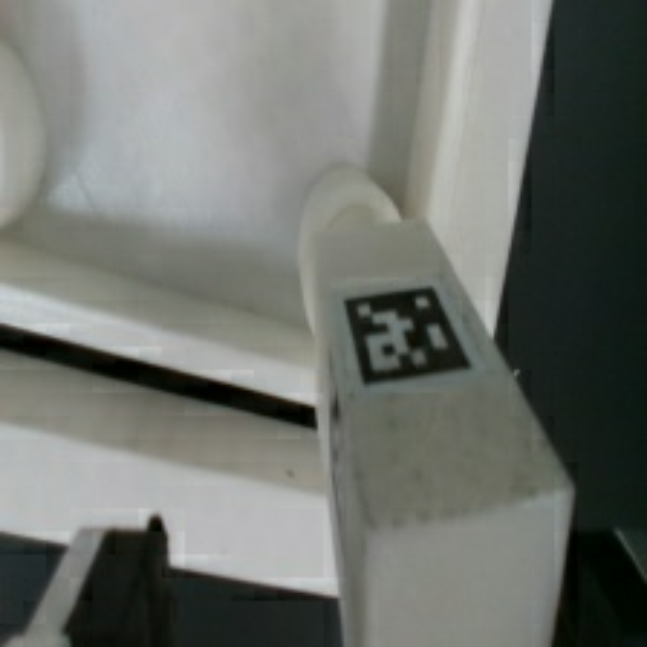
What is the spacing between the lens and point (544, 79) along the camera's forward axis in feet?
0.54

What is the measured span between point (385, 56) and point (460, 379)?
0.09 meters

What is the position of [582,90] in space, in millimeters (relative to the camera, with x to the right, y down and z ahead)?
(92, -46, 166)

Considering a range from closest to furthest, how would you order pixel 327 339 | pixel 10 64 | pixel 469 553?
1. pixel 469 553
2. pixel 327 339
3. pixel 10 64

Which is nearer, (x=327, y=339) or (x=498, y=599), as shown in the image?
(x=498, y=599)

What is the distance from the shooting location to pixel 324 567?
15.0 cm

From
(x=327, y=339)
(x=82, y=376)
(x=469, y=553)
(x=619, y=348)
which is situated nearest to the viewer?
(x=469, y=553)

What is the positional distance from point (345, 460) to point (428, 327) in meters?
0.03

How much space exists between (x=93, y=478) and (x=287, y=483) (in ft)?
0.19

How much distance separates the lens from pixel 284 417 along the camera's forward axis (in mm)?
168

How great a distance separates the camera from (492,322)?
0.472 feet

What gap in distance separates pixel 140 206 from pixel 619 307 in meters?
0.18

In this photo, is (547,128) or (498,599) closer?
(498,599)

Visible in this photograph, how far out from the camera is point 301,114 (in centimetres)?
15.2

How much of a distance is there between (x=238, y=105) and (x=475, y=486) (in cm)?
11.1

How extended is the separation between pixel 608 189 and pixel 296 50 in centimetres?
12.1

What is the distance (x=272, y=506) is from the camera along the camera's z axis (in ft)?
0.48

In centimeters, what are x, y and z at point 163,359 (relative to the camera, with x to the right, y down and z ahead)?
(-4.8, 0.7, 13.3)

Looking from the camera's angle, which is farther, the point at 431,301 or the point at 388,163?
the point at 388,163

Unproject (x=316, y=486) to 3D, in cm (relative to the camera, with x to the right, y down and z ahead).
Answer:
(-0.4, 3.1, 14.9)

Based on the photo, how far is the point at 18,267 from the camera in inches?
5.31

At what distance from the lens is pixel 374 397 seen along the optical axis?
0.08m

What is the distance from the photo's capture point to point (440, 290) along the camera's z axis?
97mm
